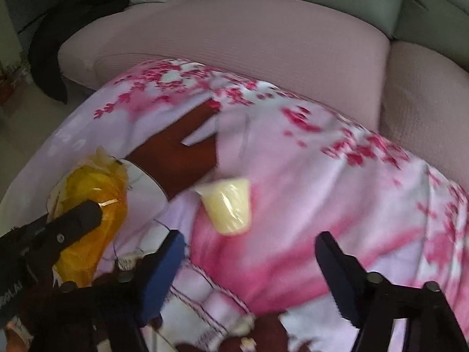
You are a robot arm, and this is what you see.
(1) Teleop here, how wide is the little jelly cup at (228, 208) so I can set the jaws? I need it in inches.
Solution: ~1.3in.
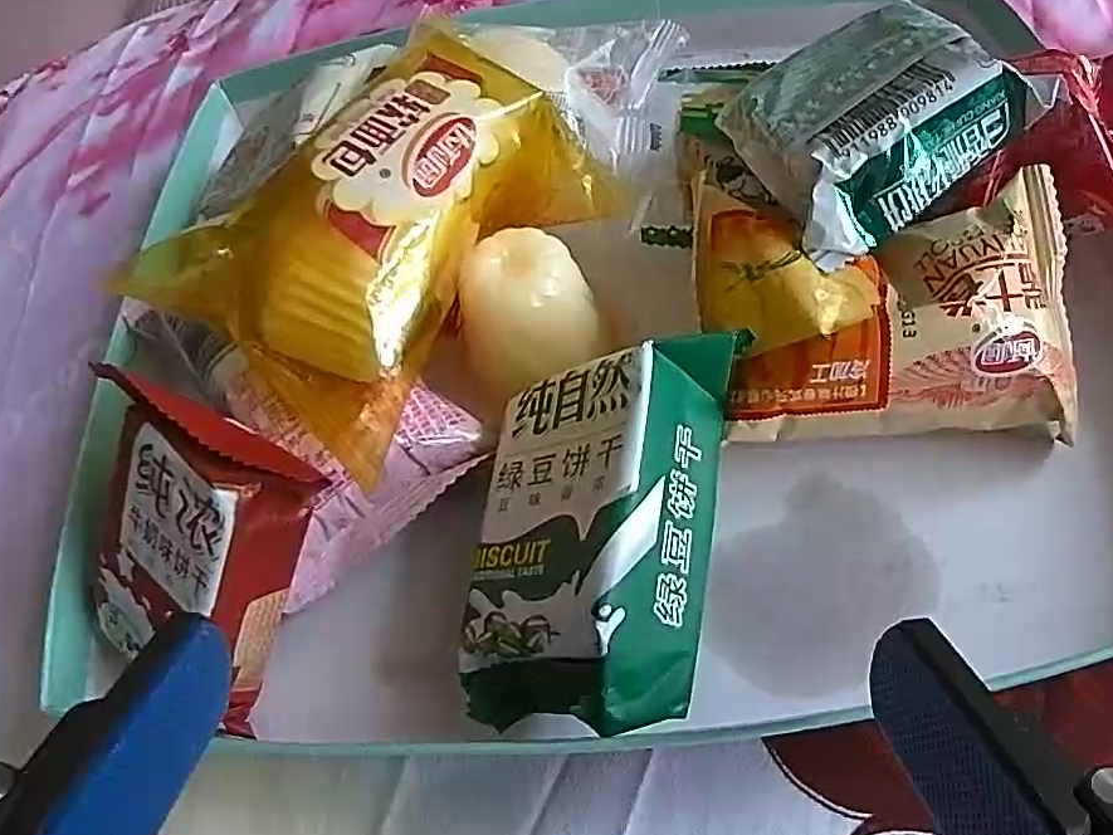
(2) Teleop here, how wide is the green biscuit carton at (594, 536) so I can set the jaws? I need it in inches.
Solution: ~1.8in.
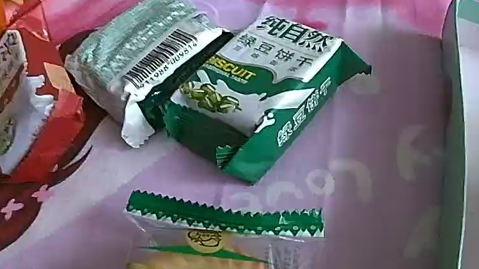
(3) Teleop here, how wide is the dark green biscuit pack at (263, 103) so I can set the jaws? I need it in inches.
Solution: ~1.8in.
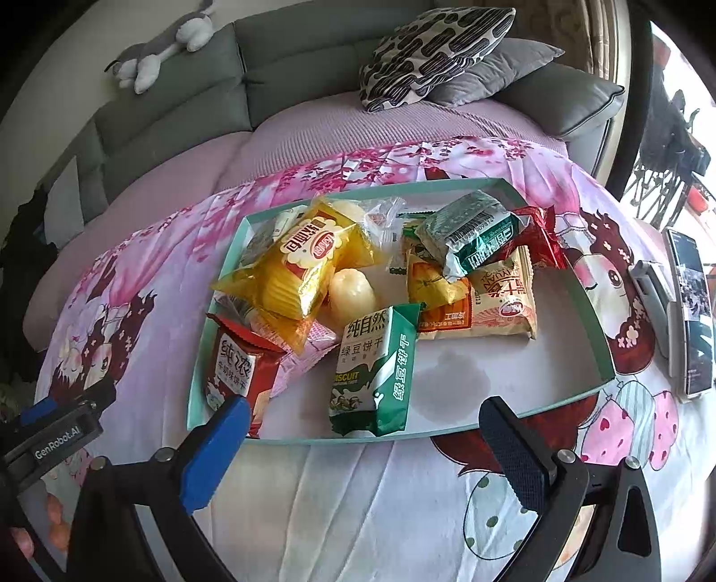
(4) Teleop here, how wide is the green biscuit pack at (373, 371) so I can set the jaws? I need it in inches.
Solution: ~1.8in.
